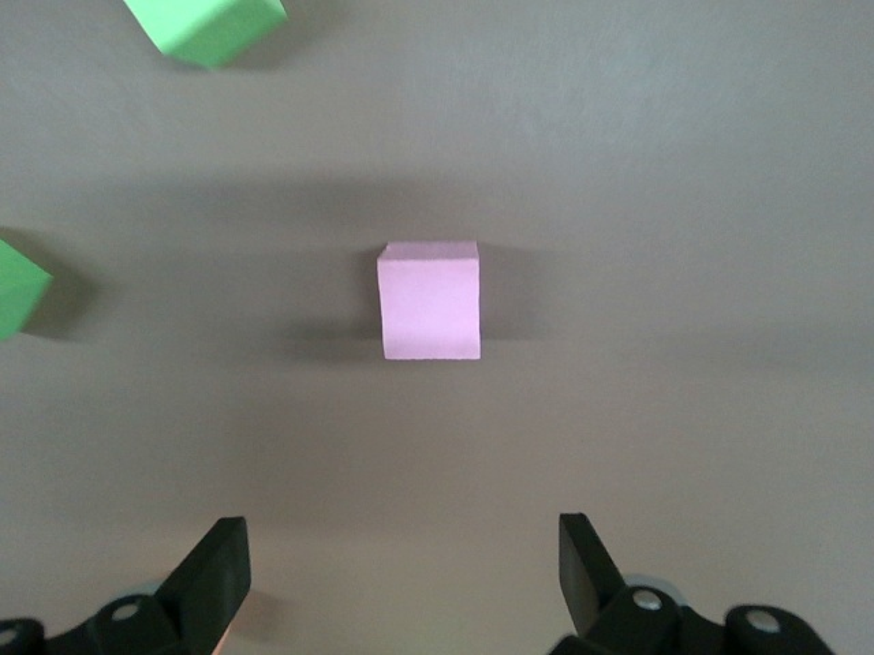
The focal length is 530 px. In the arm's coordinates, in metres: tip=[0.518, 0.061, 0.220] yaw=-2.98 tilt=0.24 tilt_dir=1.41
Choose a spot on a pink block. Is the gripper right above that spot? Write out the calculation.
Pink block: at (429, 279)
Spot straight below the gripper: (440, 335)
Offset right in the image ≈ -0.006 m
Offset up in the image ≈ 0.035 m
Image right, in the arm's axes = (cos(yaw), sin(yaw)) = (cos(-2.98), sin(-2.98)) = (-0.987, -0.161)
Image up, in the arm's axes = (-sin(yaw), cos(yaw)) = (0.161, -0.987)
Move = offset right × image right + offset up × image up = -0.006 × (-0.987, -0.161) + 0.035 × (0.161, -0.987) = (0.012, -0.034) m
Goal = tip + move = (0.518, 0.061) + (0.012, -0.034) = (0.530, 0.027) m
Distance to move = √(0.012² + (-0.034)²) = 0.036 m
Lined up (within 0.02 m)? 0.036 ≥ 0.02, so no
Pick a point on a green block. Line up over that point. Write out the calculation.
Green block: at (205, 33)
Spot straight below the gripper: (440, 335)
Offset right in the image ≈ -0.126 m
Offset up in the image ≈ 0.168 m
Image right, in the arm's axes = (cos(yaw), sin(yaw)) = (cos(-2.98), sin(-2.98)) = (-0.987, -0.161)
Image up, in the arm's axes = (-sin(yaw), cos(yaw)) = (0.161, -0.987)
Move = offset right × image right + offset up × image up = -0.126 × (-0.987, -0.161) + 0.168 × (0.161, -0.987) = (0.151, -0.146) m
Goal = tip + move = (0.518, 0.061) + (0.151, -0.146) = (0.669, -0.085) m
Distance to move = √(0.151² + (-0.146)²) = 0.210 m
Lined up to begin with (within 0.02 m)? 0.210 ≥ 0.02, so no
